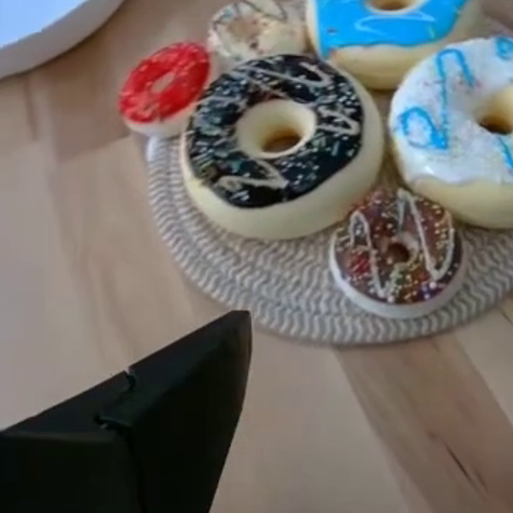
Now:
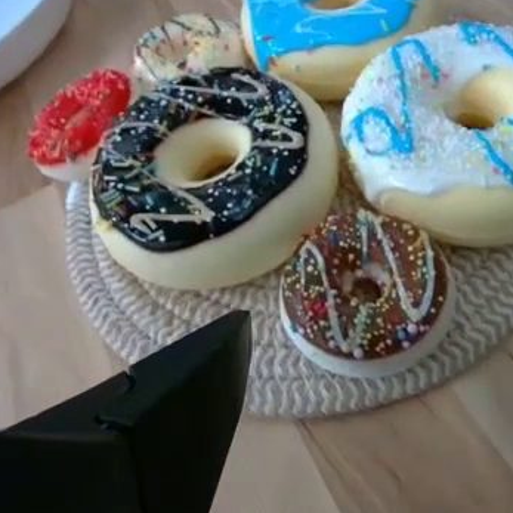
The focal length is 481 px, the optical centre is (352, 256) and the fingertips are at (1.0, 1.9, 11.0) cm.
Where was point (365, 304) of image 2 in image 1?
[398, 263]
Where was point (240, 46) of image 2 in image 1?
[303, 32]
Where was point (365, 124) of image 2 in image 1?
[410, 121]
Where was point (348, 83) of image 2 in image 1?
[396, 78]
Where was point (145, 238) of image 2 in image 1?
[230, 196]
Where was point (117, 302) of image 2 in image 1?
[195, 242]
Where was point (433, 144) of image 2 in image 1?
[464, 144]
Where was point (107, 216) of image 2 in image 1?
[200, 175]
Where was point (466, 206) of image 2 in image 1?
[483, 196]
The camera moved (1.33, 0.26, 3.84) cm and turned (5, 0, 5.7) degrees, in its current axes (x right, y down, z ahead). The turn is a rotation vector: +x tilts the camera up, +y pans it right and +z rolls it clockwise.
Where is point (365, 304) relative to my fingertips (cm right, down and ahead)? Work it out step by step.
Match in image 1: (398, 263)
Lens distortion: small
With the camera's turn undone = (398, 263) rotated by (-5, 0, -5.7) degrees = (401, 300)
Shift in x = 401 - 365 = 36 px
Pixels from centre = 401 - 352 = 49 px
Depth = (focal length * move right - pixels from centre * move ahead) / shift = (481 * 1.33 - 49 * 3.84) / 36 = (639.73 - 188.16) / 36 = 451.57 / 36 = 12.5 cm
Right of the camera = (x - centre x) * depth / focal length = (365 - 352) * 12.5 / 481 = 0.3 cm
Down from the camera = (y - centre y) * depth / focal length = (304 - 256) * 12.5 / 481 = 1.2 cm
From the fingertips = (right, down, depth) - fingertips = (0.3, 1.2, 12.5) - (1.0, 1.9, 11.0) = (-0.7, -0.7, 1.5) cm
Between the fingers? no
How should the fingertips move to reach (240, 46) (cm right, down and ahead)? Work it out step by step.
Match in image 1: (303, 32)
Lens distortion: small
With the camera's turn undone = (303, 32) rotated by (-5, 0, -5.7) degrees = (286, 87)
Shift in x = 286 - 240 = 46 px
Pixels from centre = 286 - 352 = -66 px
Depth = (focal length * move right - pixels from centre * move ahead) / shift = (481 * 1.33 - (-66) * 3.84) / 46 = (639.73 - (-253.44)) / 46 = 893.17 / 46 = 19.4 cm
Right of the camera = (x - centre x) * depth / focal length = (240 - 352) * 19.4 / 481 = -4.5 cm
Down from the camera = (y - centre y) * depth / focal length = (46 - 256) * 19.4 / 481 = -8.5 cm
From the fingertips = (right, down, depth) - fingertips = (-4.5, -8.5, 19.4) - (1.0, 1.9, 11.0) = (-5.5, -10.4, 8.4) cm
Between the fingers? no
